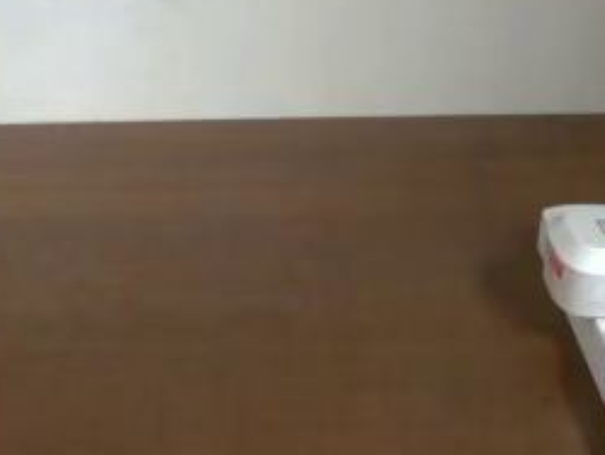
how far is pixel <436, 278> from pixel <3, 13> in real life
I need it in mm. Estimated: 383 millimeters.
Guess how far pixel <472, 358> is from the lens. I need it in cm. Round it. Looks like 38 centimeters.
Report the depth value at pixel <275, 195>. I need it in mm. About 517 millimeters.
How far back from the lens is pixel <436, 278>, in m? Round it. That's 0.43 meters.
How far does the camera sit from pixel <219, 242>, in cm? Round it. That's 47 centimeters.
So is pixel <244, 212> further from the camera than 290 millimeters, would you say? Yes.
